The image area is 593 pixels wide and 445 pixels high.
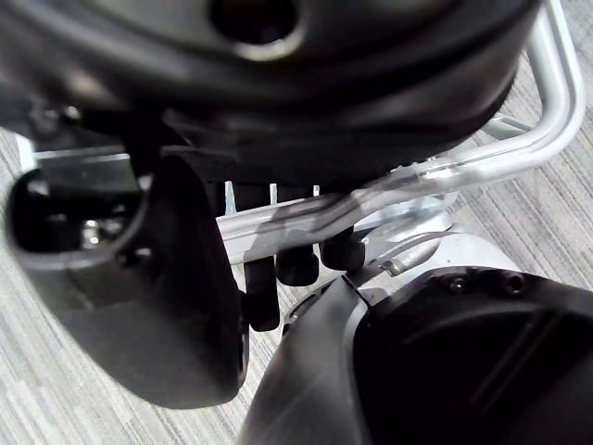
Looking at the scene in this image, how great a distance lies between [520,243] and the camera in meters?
0.545

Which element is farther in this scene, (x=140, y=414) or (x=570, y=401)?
(x=140, y=414)

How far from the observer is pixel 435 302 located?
90 mm

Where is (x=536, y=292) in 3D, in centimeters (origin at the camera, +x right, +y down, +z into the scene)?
(6.1, 1.7, 7.2)

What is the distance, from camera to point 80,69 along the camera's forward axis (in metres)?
0.041

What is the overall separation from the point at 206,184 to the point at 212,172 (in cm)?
1.8

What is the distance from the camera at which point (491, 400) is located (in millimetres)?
65

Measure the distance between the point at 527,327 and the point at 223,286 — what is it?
7.6 cm

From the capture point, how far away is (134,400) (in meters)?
0.699

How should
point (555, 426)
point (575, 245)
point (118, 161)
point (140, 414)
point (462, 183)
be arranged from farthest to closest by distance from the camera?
point (140, 414)
point (575, 245)
point (462, 183)
point (555, 426)
point (118, 161)

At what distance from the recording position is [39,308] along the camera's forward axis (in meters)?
0.762

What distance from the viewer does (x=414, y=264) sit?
0.138 metres

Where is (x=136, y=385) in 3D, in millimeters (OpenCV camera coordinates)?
(-39, 38, 66)

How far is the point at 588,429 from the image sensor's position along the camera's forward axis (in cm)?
7.0

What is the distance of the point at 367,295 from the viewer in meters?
0.120

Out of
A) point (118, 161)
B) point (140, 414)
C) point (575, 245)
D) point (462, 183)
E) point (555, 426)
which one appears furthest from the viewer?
point (140, 414)

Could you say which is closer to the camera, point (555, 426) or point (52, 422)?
point (555, 426)

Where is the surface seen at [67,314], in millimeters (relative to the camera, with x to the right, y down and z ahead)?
(-41, 16, 49)

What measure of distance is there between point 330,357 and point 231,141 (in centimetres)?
6.8

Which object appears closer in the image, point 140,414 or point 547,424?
point 547,424

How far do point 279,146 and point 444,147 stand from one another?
1.53 inches

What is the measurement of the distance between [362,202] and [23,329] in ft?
3.633
